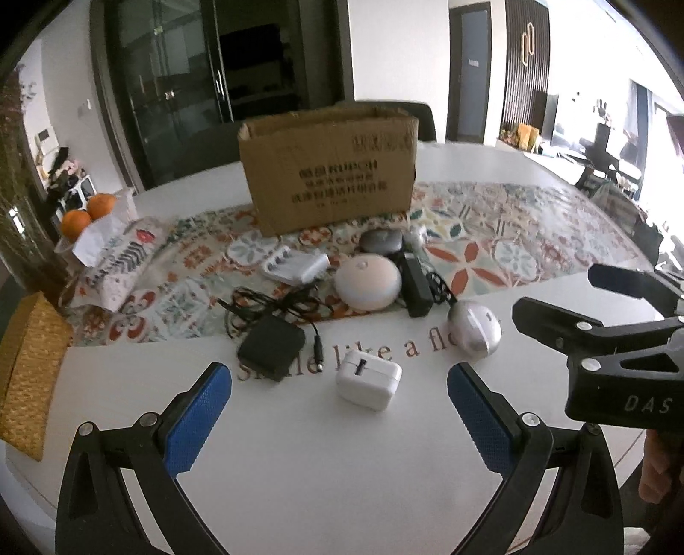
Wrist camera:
If this photo were turned upside down, which would then appear lower in it: the white charger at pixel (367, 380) or the soft printed tissue pouch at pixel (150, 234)?
Options: the white charger | the soft printed tissue pouch

the soft printed tissue pouch

Cutting away the image from the bottom up, is the white charger gone before the soft printed tissue pouch?
Options: no | yes

yes

If the white charger and the soft printed tissue pouch got mixed up and traded places, where would the soft printed tissue pouch sit relative to the white charger afterward, left or right?
Options: left | right

right

If you widened the canvas to add room next to the soft printed tissue pouch on the side away from the white charger, which edge would you extend, left or right?
Options: left | right

left

If an opening were sized for the white charger but the brown cardboard box at pixel (321, 166) needed to pass through, would it be too wide or too narrow?
Options: too wide | too narrow

too narrow

A gripper starting at the camera moves straight at a fixed speed. Which of the white charger or the soft printed tissue pouch takes more time to reach?
Options: the white charger | the soft printed tissue pouch

the soft printed tissue pouch

